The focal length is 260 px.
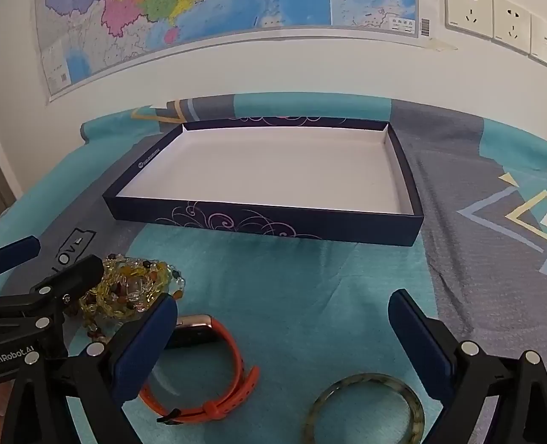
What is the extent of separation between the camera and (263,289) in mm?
172

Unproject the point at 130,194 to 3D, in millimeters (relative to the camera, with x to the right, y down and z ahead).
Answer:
(-162, -31, 262)

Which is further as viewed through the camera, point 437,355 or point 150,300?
point 150,300

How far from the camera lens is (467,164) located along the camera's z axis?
26.6 cm

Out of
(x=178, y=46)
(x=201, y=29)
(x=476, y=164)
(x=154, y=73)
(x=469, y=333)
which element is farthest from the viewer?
(x=154, y=73)

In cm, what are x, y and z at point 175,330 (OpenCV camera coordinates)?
(-5.6, 6.1, 13.2)

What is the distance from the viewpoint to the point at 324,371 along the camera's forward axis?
4.93 inches

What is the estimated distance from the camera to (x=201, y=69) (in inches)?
15.38

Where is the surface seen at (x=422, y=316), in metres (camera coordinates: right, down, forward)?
(0.055, 0.035, 0.081)

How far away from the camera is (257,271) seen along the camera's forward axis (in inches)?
7.25

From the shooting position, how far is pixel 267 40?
13.29 inches

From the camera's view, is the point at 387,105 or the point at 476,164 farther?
the point at 387,105

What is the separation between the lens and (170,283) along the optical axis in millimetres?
181

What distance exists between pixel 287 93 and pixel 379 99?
146 millimetres

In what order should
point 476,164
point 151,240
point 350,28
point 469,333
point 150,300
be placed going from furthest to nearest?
1. point 350,28
2. point 476,164
3. point 151,240
4. point 150,300
5. point 469,333

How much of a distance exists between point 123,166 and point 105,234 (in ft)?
0.53

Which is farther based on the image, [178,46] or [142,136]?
[142,136]

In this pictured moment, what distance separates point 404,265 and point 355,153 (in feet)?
0.56

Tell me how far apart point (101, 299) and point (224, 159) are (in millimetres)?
216

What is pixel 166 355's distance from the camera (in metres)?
0.14

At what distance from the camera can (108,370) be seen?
0.06 meters

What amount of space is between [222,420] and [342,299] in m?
0.10

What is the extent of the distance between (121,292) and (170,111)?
0.39m
